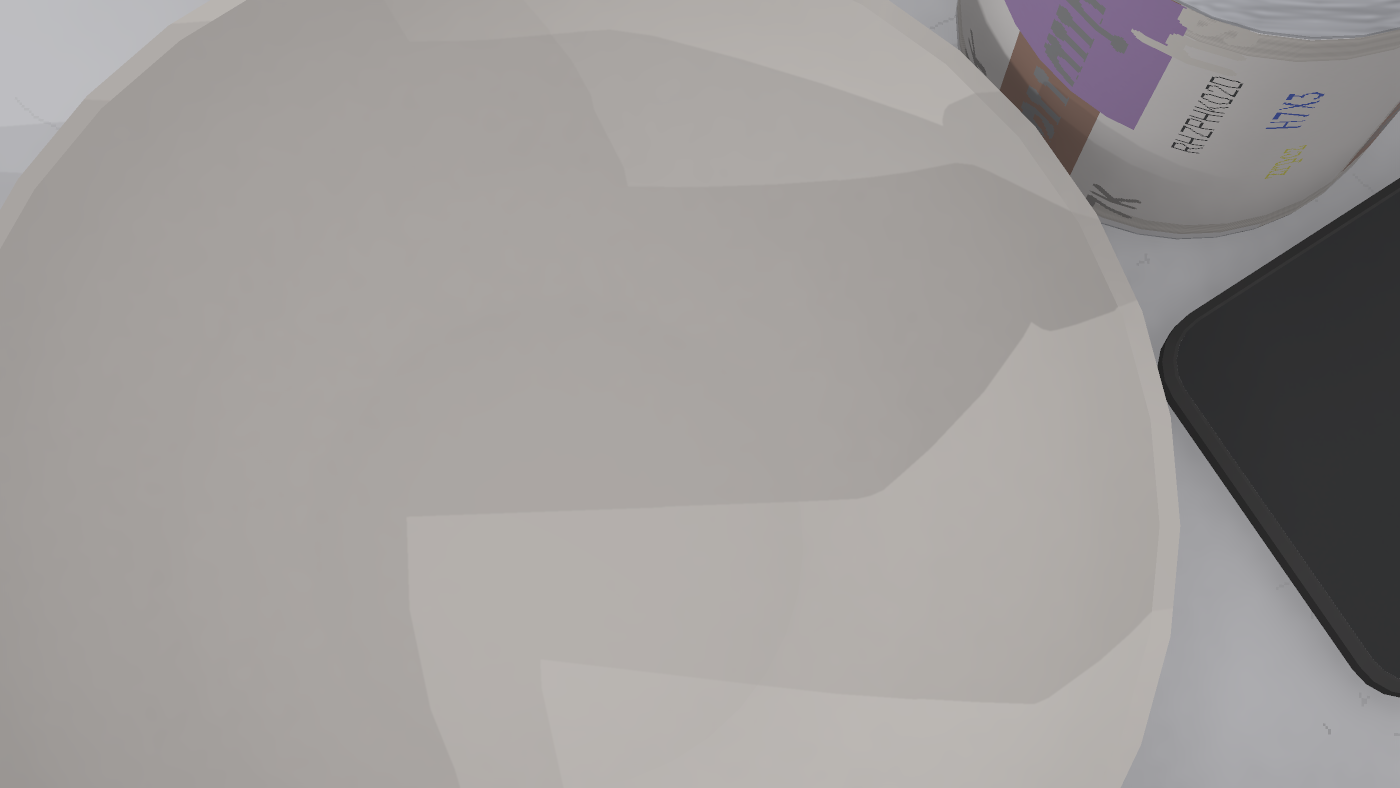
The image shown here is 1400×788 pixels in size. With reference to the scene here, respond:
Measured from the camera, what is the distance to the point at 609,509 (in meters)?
0.430

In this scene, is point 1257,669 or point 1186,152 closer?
point 1186,152

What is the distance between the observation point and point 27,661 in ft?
1.317

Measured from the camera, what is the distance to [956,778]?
40.6cm

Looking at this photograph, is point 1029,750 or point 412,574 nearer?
point 1029,750

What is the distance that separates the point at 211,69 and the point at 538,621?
0.100 meters

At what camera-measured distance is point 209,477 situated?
0.428m

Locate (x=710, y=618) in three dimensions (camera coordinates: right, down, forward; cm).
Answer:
(0.2, 3.6, 42.7)

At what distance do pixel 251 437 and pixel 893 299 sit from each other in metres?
0.105

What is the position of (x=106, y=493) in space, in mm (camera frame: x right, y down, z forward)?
(-92, 15, 418)

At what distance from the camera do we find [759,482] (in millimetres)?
431

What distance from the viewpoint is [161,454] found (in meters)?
0.424

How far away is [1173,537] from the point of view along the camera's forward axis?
0.389 meters

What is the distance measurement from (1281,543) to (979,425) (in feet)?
0.172

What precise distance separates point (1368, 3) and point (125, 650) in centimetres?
20.9

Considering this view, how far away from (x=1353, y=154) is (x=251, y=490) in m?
0.181

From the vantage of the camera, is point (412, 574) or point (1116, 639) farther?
point (412, 574)

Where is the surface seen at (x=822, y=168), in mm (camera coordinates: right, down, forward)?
(19, -36, 426)

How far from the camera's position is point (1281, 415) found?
429 mm

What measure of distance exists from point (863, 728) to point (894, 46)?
0.347ft

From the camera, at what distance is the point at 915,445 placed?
1.399 ft
